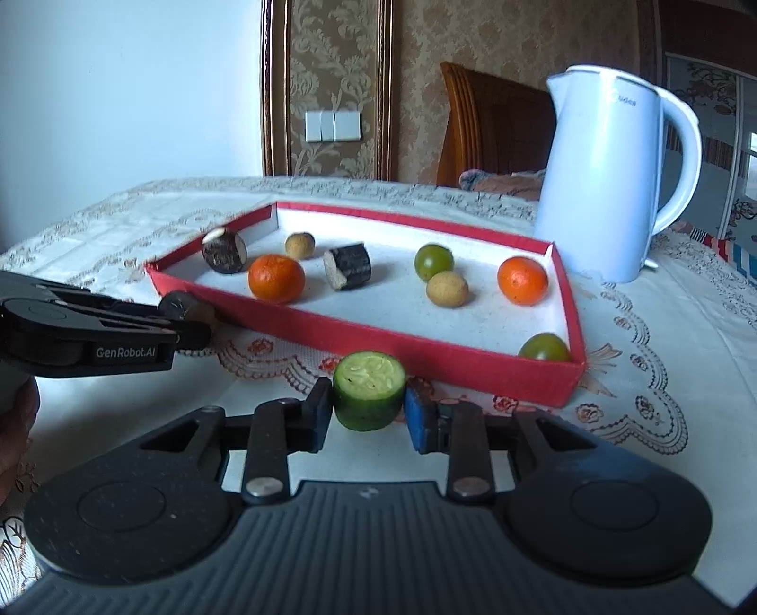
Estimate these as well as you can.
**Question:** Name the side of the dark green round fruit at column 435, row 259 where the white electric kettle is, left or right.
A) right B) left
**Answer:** A

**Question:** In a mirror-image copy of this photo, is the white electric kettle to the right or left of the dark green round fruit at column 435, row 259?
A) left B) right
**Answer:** A

